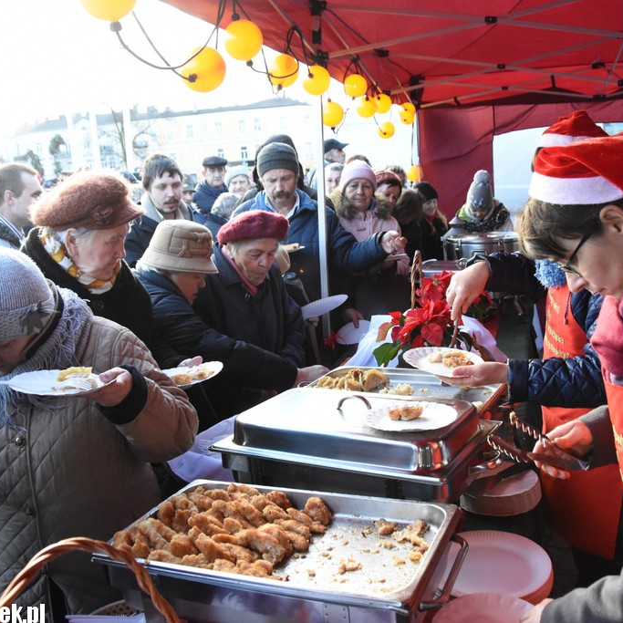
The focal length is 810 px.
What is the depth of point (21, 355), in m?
1.68
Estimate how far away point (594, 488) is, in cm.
218.0
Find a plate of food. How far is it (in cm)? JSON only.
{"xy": [57, 382], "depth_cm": 153.3}
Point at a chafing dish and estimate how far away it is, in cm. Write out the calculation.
Pixel: (357, 450)
Opposite edges: (211, 446), (485, 443)
Size in pixels = √((485 − 211)² + (446 − 443)²) = 274 px
Physical size ≈ 57.2 cm
Distance = focal length × physical size / size in pixels = 810 × 57.2 / 274 = 169.1 cm
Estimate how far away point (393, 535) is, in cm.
149.1
